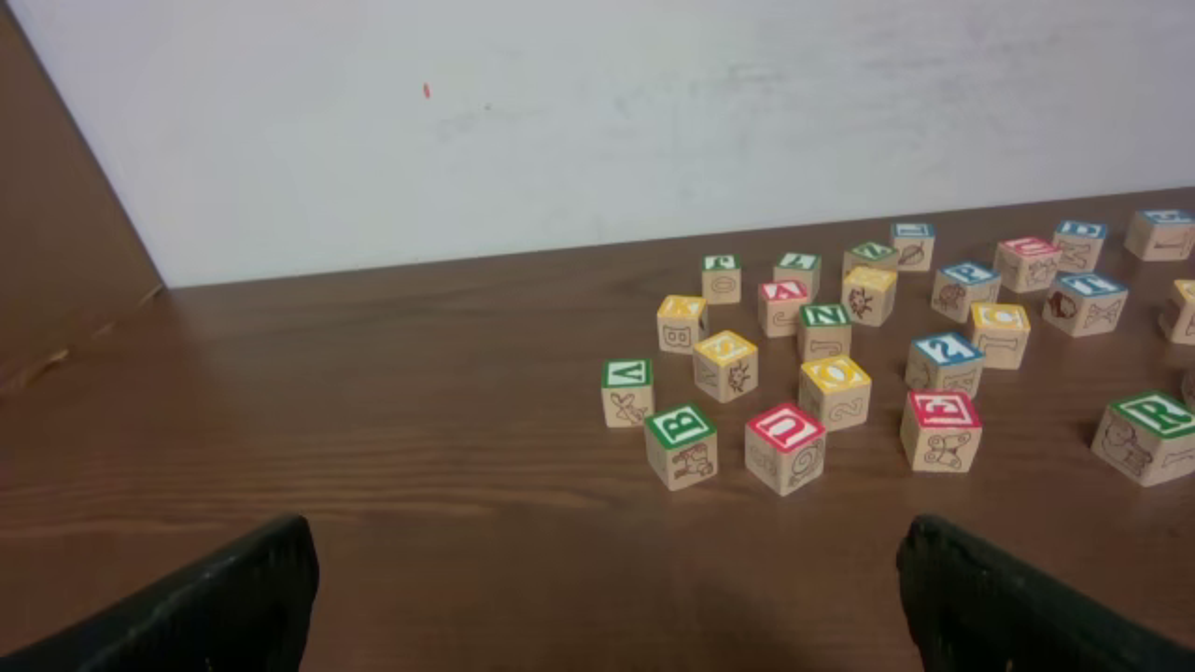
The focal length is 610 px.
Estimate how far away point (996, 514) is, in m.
0.286
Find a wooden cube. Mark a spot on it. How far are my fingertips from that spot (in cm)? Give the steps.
Where the fingertips would meet: pixel (596, 551), depth ≈ 9.5 cm
Wooden cube: pixel (787, 435), depth ≈ 30.6 cm
Ahead = object depth - fingertip depth = 30.6 - 9.5 = 21.1 cm
Right of the fingertips ≈ 9.4 cm
Down from the fingertips ≈ 1.6 cm
Total distance = √(ahead² + right² + down²) = √(21.1² + 9.4² + 1.6²) = 23.2 cm
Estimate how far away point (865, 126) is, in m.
0.554
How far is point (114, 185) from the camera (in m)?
0.616
